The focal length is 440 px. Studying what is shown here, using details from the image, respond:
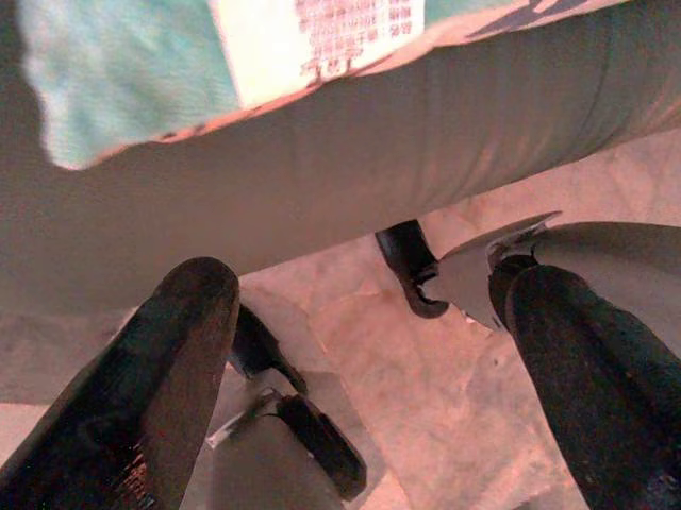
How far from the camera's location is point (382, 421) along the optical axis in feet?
2.25

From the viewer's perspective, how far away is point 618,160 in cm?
78.0

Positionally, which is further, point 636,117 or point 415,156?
point 636,117

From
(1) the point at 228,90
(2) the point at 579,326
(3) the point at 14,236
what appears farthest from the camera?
(3) the point at 14,236

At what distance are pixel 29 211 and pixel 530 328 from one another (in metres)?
0.16

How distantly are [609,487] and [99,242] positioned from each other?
0.17m

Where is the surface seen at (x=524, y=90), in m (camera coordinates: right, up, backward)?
(0.087, 0.079, -0.206)

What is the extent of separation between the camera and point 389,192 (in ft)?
0.69

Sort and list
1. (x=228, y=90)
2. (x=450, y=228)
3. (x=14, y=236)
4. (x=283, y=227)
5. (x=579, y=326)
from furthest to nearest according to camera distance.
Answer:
(x=450, y=228) → (x=283, y=227) → (x=14, y=236) → (x=228, y=90) → (x=579, y=326)

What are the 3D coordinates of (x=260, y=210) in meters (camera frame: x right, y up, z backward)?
(-0.036, 0.019, -0.187)

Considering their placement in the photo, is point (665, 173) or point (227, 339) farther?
point (665, 173)

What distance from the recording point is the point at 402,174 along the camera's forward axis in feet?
0.68

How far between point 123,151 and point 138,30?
4.8 centimetres

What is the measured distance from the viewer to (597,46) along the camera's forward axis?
0.686 ft

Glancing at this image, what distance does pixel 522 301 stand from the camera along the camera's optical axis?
95mm

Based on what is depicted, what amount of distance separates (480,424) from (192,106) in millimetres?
754

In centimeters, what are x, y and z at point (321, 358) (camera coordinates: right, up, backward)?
(-3.4, -15.8, -65.6)

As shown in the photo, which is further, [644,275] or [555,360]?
[644,275]

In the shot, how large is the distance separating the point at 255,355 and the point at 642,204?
75.1cm

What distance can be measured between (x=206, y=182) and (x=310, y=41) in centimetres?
7.3

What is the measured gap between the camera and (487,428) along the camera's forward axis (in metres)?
0.74

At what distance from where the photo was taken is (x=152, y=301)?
0.255 ft

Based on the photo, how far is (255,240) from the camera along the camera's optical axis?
198 millimetres
